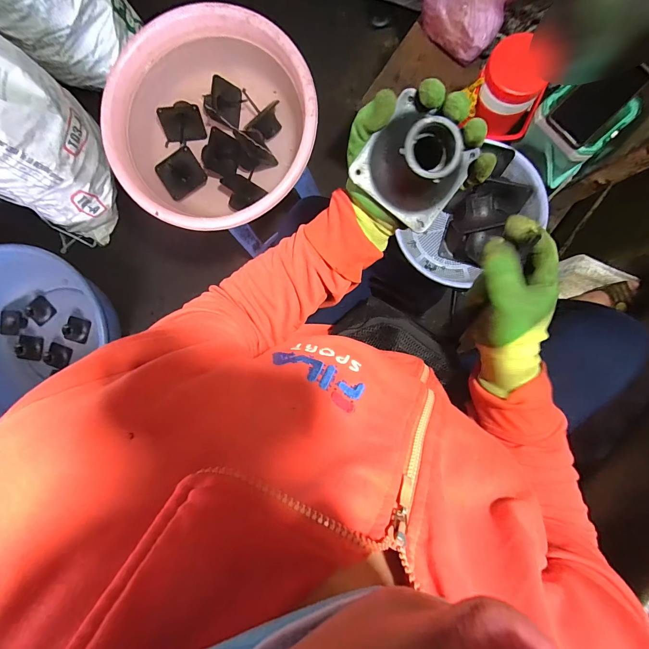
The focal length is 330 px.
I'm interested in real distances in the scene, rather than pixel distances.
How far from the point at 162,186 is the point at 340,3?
3.629 ft

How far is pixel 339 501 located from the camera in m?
0.166

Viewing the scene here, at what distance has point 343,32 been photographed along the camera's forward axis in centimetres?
129.0

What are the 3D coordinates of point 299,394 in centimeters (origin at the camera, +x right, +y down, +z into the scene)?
(-1.7, 4.8, 22.0)

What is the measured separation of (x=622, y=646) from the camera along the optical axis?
0.551 ft

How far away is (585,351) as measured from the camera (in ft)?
1.836

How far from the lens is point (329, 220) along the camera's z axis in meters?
0.331

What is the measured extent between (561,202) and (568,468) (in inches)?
44.20

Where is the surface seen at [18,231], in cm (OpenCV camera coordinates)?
(-149.4, -45.5, 159.4)

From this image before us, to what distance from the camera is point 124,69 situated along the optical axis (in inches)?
26.05

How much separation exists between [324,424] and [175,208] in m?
0.709

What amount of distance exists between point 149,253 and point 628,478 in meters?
1.460

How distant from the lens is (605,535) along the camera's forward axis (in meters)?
0.478

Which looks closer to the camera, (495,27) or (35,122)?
(495,27)

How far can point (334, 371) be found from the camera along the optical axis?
0.250 m

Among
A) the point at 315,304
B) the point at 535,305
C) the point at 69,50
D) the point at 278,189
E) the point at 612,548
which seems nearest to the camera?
the point at 535,305

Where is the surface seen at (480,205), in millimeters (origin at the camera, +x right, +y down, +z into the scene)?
(280, -215, 587)

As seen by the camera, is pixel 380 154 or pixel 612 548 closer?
pixel 380 154

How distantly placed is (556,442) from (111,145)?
2.917 ft

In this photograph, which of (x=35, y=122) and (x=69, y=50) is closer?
(x=35, y=122)

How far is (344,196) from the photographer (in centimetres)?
32.2

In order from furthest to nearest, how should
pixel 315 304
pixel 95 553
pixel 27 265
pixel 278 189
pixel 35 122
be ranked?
pixel 27 265 > pixel 35 122 > pixel 278 189 > pixel 315 304 > pixel 95 553

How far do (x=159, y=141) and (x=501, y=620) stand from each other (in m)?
0.914
